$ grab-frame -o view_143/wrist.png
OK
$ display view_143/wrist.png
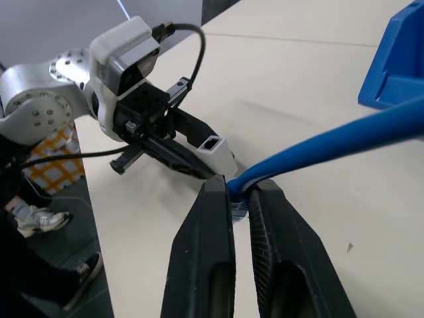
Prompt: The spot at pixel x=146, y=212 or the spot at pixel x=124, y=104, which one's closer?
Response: I'd say the spot at pixel x=124, y=104.

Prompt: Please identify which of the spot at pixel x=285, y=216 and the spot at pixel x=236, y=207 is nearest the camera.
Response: That's the spot at pixel x=285, y=216.

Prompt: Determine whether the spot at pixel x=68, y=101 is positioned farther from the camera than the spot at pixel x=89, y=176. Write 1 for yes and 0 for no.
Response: 0

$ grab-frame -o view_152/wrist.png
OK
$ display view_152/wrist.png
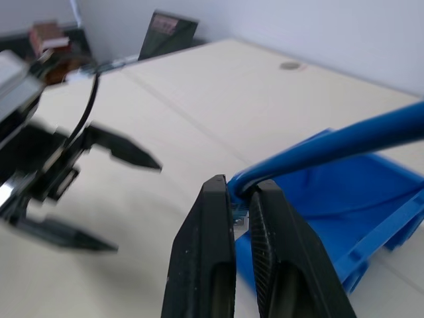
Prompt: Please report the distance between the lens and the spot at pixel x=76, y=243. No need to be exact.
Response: Its depth is about 172 millimeters.

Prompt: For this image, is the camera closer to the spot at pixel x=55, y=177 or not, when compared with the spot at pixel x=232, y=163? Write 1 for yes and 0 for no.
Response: 1

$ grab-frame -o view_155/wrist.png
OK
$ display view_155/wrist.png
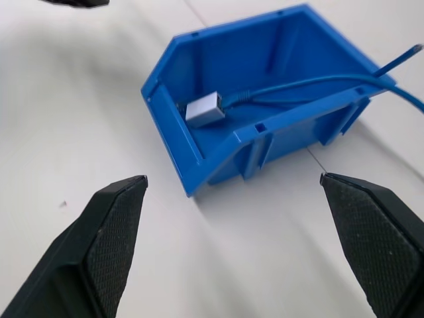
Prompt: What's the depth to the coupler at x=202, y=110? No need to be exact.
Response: Approximately 239 millimeters.

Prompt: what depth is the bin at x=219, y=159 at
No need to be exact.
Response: The depth is 178 millimeters.

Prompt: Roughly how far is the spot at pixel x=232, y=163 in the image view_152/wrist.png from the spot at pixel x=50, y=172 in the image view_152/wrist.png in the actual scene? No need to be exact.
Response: It's about 243 millimeters.

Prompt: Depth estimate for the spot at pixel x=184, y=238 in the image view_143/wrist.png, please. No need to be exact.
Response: 67 millimeters.

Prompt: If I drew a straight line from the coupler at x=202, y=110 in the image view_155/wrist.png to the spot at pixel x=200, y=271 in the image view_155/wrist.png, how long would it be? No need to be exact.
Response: Somewhere around 138 millimeters.

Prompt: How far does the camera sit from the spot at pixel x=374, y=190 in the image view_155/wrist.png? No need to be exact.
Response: About 75 millimeters.

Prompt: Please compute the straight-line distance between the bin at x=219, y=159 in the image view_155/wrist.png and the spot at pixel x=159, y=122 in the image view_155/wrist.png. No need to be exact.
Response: Roughly 77 millimeters.

